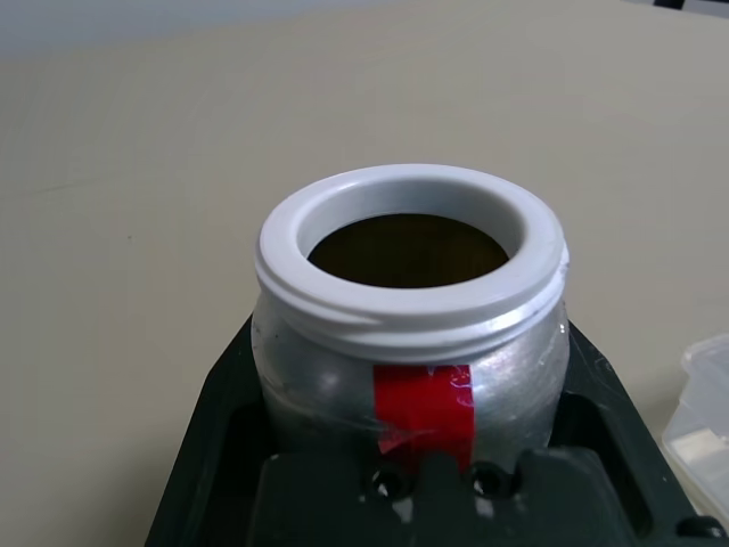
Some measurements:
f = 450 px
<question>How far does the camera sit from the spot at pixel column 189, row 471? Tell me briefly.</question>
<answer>Close to 7.0 cm.</answer>
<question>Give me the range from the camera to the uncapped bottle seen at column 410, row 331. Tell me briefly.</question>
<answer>Around 6.6 cm.</answer>
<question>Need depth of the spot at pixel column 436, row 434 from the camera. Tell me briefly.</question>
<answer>The camera is 6.8 cm from the spot at pixel column 436, row 434.</answer>
